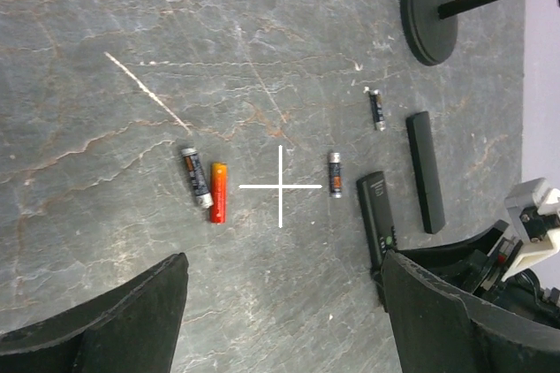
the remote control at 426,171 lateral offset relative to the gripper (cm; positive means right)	16.8
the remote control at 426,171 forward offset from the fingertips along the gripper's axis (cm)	25.2
